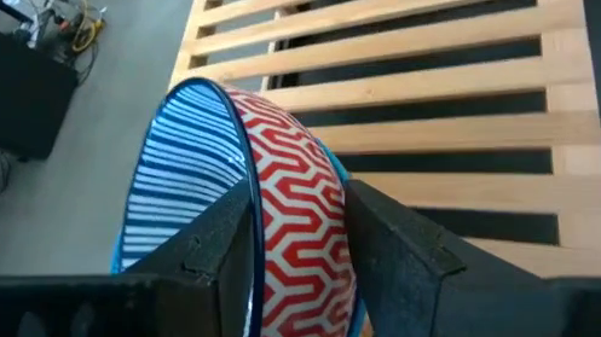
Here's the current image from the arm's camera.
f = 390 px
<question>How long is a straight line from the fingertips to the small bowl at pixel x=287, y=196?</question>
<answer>0.015 m</answer>
